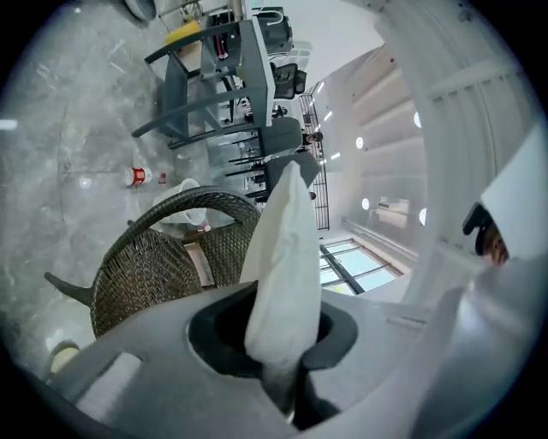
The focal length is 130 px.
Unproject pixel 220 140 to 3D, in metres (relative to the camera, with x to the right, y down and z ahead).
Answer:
(-0.518, -0.779, 1.130)

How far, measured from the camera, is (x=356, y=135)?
460.1 cm

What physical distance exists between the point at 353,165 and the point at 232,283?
6.743 metres

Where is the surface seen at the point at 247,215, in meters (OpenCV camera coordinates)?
(-0.081, -0.008, 0.422)

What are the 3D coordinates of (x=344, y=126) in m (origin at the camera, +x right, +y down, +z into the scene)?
(3.385, -4.293, 4.856)

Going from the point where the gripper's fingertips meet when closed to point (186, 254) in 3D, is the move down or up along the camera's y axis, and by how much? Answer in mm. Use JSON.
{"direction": "down", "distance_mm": 77}

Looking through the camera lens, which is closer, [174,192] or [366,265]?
[174,192]

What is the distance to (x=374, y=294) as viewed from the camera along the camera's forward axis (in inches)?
95.35

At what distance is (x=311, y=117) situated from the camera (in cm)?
541.7

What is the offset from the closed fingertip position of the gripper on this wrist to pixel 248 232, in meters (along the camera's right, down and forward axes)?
(-0.095, 0.001, 0.358)

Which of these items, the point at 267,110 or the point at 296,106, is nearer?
the point at 267,110

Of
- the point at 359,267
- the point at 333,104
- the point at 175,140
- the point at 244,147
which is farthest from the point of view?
the point at 333,104

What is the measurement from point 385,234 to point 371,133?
13.500 ft

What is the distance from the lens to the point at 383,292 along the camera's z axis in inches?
92.54

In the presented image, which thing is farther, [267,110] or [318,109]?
[318,109]

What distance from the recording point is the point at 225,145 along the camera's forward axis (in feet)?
4.207

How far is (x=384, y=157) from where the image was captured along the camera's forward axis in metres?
3.695

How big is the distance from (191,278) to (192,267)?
0.042 m

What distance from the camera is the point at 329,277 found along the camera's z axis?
3.867m

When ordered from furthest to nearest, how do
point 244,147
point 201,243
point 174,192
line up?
point 244,147 > point 174,192 > point 201,243

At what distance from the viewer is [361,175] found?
16.896 ft

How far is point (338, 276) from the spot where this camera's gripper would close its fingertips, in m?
4.673

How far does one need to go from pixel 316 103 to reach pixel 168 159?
754.8 cm

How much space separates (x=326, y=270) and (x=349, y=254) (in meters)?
1.372

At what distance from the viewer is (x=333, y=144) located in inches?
217.04

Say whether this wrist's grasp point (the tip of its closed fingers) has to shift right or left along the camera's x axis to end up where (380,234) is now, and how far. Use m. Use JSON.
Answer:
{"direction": "right", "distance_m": 4.232}

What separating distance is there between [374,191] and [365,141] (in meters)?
2.237
